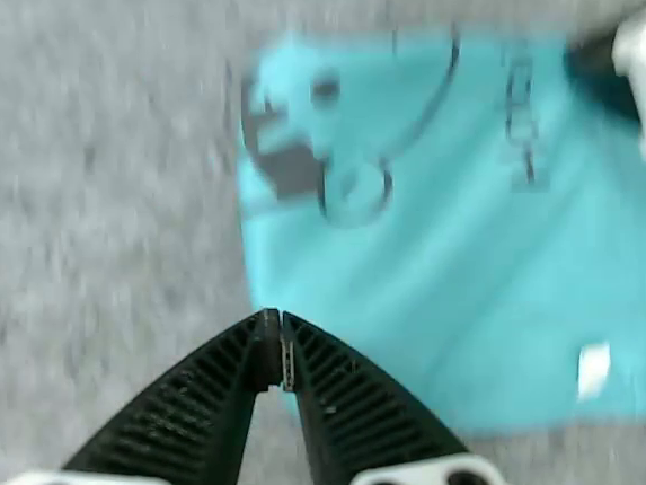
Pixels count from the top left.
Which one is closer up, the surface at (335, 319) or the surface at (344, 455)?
The surface at (344, 455)
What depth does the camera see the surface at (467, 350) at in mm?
208mm
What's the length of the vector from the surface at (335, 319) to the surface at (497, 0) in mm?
146mm
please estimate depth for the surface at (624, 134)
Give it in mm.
225mm
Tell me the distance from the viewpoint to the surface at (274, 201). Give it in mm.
192mm
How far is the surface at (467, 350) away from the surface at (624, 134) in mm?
115mm
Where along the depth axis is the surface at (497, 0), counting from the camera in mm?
214mm
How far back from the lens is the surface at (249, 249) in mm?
191mm
